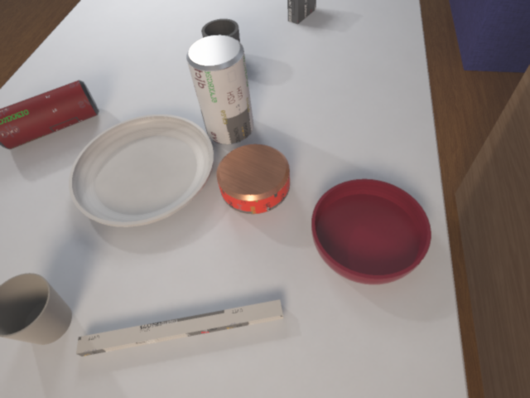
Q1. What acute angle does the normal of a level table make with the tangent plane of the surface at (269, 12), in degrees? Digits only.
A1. 90

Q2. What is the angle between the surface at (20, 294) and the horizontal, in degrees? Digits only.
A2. 82

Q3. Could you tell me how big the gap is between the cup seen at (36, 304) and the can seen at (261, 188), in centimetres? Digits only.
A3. 19.0

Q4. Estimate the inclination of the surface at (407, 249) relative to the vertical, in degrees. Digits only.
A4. 90

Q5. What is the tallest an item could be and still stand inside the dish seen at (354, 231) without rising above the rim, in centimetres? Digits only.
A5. 2.0

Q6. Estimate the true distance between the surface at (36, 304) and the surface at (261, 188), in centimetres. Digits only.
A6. 25.8

